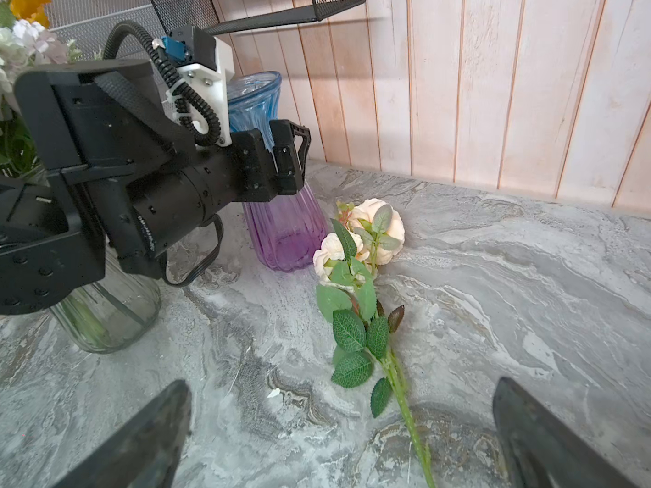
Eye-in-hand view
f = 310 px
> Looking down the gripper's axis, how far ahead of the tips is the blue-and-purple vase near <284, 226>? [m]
0.272 metres.
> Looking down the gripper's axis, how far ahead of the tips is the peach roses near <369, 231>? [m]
0.277 metres.
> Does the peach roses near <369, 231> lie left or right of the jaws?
Right.
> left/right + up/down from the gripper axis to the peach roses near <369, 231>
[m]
0.041 metres to the right; 0.098 metres down.
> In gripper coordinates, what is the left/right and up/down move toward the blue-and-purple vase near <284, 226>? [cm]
6.3 centimetres to the left; 8.9 centimetres down.
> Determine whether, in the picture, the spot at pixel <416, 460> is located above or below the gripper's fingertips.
Below.
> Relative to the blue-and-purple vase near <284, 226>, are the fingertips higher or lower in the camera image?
Lower.
